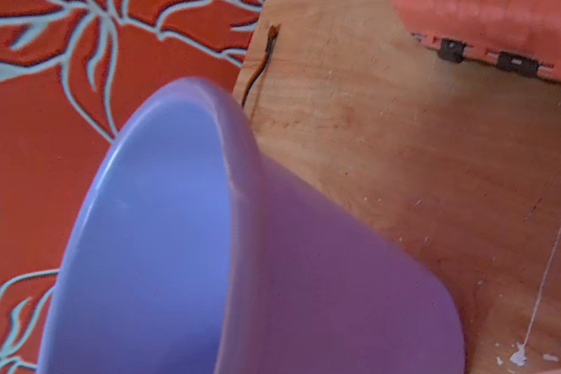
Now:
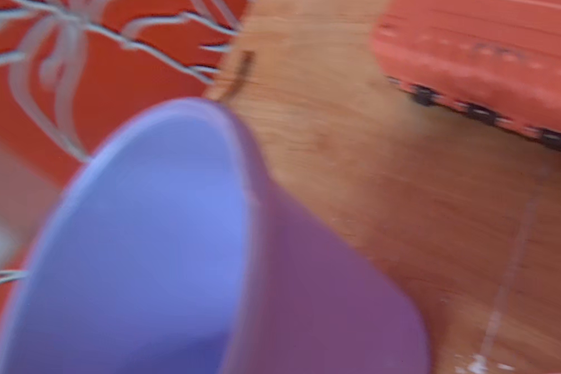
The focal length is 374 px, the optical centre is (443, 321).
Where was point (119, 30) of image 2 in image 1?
[154, 21]
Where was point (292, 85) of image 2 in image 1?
[318, 58]
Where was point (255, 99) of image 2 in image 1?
[282, 77]
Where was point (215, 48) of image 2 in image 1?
[244, 28]
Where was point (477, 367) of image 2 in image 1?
[518, 357]
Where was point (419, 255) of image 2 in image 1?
[452, 234]
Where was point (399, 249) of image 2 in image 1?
[431, 228]
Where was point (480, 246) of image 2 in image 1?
[519, 220]
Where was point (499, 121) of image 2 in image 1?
[539, 71]
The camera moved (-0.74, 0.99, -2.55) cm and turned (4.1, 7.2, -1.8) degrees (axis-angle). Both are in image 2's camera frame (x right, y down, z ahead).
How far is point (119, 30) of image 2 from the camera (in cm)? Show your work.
In image 1: (154, 21)
Lens distortion: small, but non-square pixels can throw off triangulation
Depth by eye ≈ 48.4 cm
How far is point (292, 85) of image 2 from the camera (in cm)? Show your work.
In image 1: (318, 58)
Lens distortion: small, but non-square pixels can throw off triangulation
Depth by eye ≈ 47.4 cm
